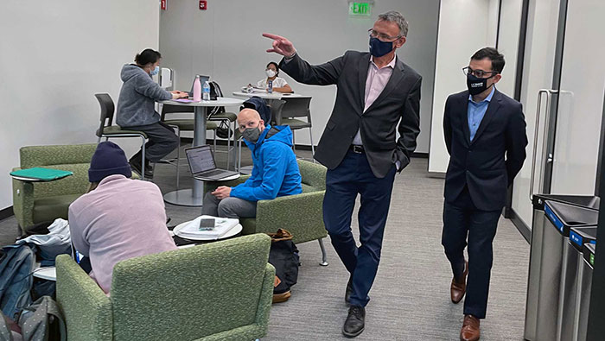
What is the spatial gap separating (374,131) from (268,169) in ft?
3.16

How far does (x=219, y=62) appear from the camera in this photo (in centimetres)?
1062

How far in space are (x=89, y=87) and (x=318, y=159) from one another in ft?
14.3

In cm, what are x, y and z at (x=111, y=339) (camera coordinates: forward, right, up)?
(219, -66, -59)

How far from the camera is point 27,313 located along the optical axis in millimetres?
2533

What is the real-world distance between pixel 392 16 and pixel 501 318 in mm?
1882

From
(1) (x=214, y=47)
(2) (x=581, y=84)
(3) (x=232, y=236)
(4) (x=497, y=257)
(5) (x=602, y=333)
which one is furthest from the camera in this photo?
(1) (x=214, y=47)

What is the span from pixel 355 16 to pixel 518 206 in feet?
16.9

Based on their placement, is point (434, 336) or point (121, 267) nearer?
point (121, 267)

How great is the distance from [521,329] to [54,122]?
15.7 ft

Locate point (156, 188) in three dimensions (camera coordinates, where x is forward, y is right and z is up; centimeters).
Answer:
(264, -61, -8)

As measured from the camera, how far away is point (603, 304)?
1396 millimetres

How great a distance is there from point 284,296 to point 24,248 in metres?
1.51

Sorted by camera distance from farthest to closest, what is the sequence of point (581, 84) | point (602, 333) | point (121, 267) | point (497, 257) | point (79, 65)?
1. point (79, 65)
2. point (497, 257)
3. point (581, 84)
4. point (121, 267)
5. point (602, 333)

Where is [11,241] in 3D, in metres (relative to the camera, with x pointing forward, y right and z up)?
(4.81, -2.22, -0.54)

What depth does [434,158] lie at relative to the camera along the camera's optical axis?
8.23 metres

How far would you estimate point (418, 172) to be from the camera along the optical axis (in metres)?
8.99

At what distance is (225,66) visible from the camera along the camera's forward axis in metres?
10.6

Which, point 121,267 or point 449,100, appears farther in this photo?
point 449,100

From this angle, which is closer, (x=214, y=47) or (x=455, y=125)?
(x=455, y=125)

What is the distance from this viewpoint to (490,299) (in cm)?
407

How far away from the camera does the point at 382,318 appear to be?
12.0ft

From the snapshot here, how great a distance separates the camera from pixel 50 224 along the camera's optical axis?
4.02 meters
